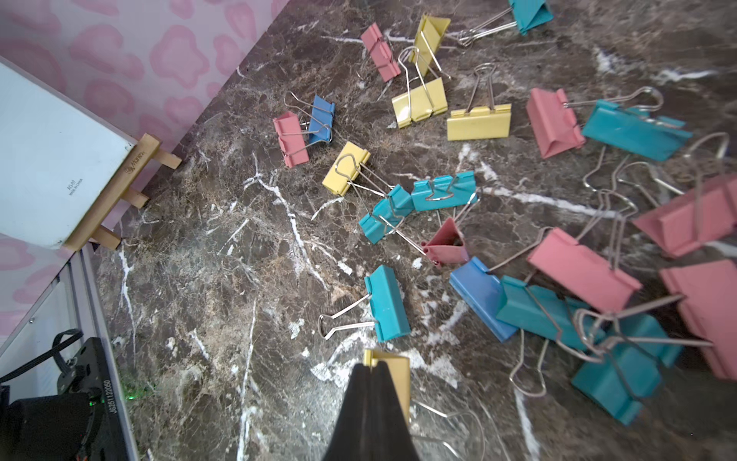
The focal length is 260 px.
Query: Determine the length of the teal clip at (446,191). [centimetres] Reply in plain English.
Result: Measured end to end, the teal clip at (446,191) is approximately 5.1 centimetres.
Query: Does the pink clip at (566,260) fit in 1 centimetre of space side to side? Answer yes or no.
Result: no
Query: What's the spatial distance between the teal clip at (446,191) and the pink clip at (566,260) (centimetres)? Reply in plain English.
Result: The segment joining the teal clip at (446,191) and the pink clip at (566,260) has a length of 9.2 centimetres.
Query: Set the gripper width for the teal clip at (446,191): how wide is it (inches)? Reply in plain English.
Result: The width of the teal clip at (446,191) is 1.1 inches.
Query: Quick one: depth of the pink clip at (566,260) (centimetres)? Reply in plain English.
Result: The pink clip at (566,260) has a depth from the camera of 15.7 centimetres.
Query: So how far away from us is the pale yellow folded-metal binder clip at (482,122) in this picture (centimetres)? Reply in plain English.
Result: The pale yellow folded-metal binder clip at (482,122) is at a depth of 22.2 centimetres.
